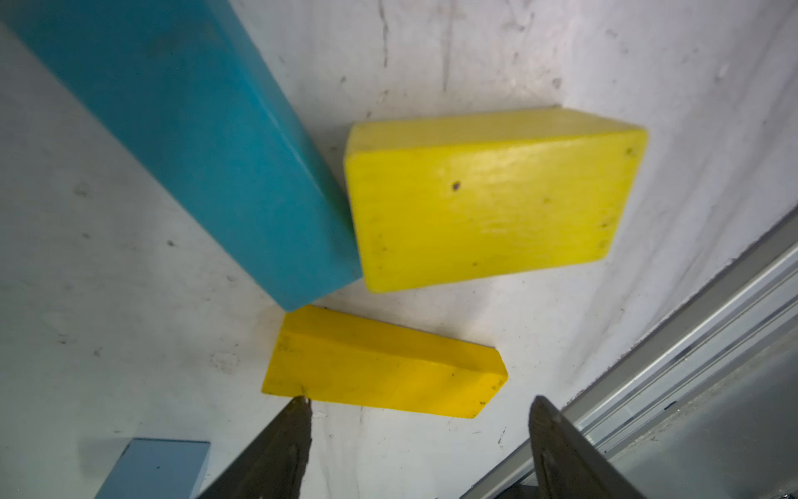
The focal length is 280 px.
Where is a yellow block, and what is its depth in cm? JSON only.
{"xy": [497, 193], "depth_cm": 5.4}
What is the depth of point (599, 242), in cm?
6.5
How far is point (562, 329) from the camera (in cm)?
12.9
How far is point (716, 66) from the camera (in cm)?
7.8
